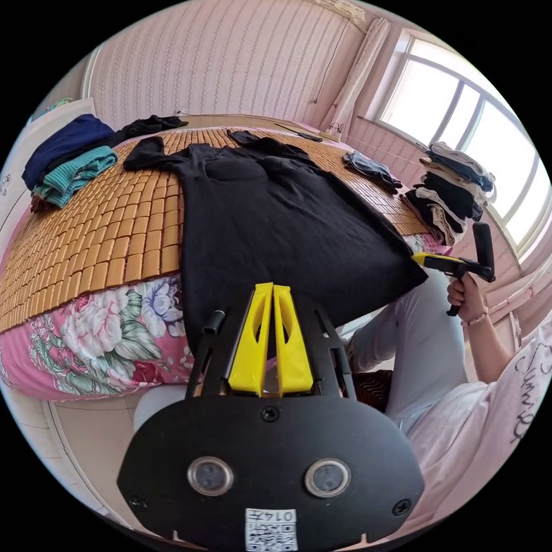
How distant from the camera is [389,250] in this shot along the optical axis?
0.297 metres

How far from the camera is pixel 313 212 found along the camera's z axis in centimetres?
28.9

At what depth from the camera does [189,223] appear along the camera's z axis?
20.0 cm

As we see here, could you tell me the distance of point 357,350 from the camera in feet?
2.032

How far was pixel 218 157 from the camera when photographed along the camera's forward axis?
0.371 m

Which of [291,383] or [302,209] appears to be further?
[302,209]

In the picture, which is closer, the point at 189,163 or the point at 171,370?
the point at 171,370

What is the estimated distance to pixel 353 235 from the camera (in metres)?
0.281

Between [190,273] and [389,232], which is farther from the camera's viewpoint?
[389,232]

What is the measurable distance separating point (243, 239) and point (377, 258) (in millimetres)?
237

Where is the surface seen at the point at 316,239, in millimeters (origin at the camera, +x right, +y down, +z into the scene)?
(62, -56, 247)

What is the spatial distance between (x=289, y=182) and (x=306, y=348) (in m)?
0.345

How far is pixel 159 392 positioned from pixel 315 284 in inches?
9.50

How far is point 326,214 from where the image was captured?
0.296 meters

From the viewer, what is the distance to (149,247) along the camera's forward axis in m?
0.180

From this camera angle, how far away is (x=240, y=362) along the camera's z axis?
6.6cm

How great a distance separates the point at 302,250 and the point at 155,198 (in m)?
0.275

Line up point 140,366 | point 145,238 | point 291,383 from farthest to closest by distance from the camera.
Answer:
point 145,238 > point 140,366 > point 291,383

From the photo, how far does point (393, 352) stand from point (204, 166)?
785 mm

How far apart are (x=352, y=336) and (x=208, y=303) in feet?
2.581

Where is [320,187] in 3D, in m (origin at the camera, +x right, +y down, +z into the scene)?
(0.103, -0.207, 0.348)

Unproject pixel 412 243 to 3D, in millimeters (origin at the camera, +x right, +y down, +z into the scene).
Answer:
(393, -97, 375)

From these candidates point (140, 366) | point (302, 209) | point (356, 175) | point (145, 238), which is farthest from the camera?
point (356, 175)
